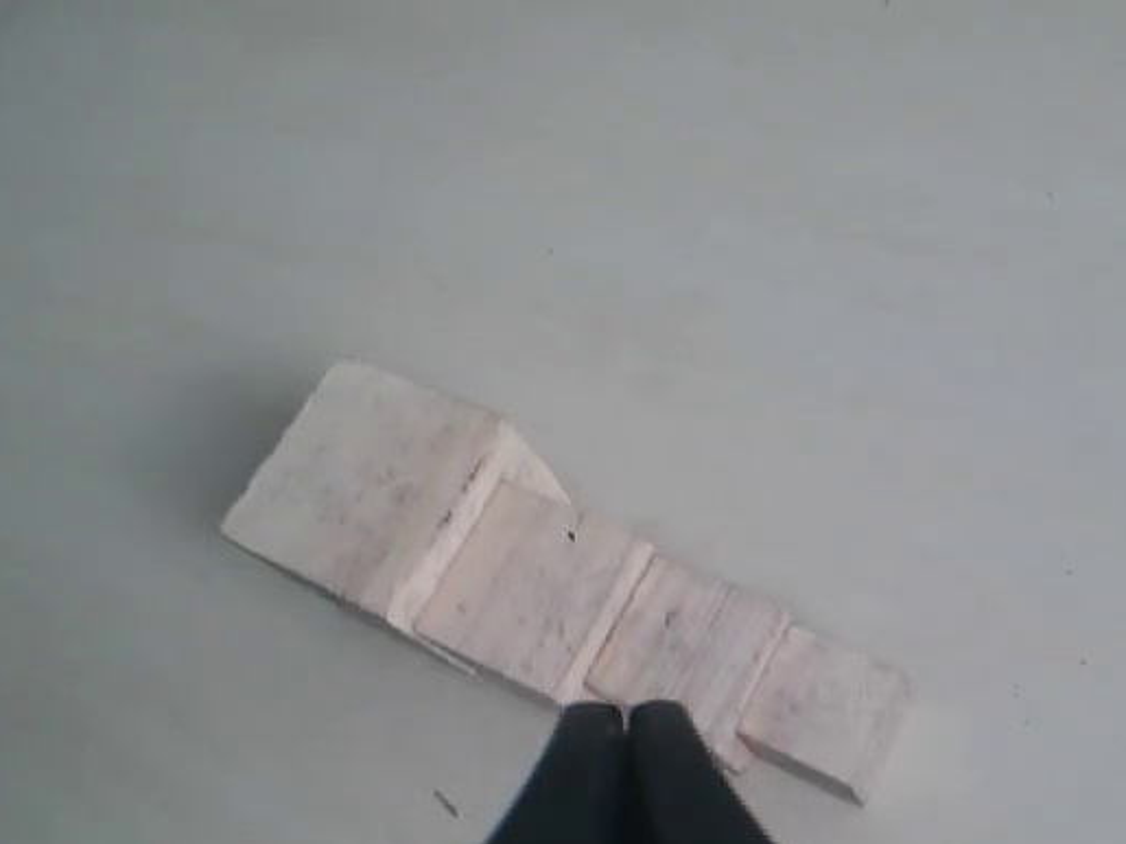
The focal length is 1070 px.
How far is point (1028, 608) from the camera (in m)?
0.369
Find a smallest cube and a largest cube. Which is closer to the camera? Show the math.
Smallest cube: at (827, 709), depth ≈ 33.4 cm
Largest cube: at (364, 486), depth ≈ 36.9 cm
Compare the depths: 33.4 < 36.9
Closer: smallest cube
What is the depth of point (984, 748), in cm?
35.3
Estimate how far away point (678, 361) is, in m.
0.452
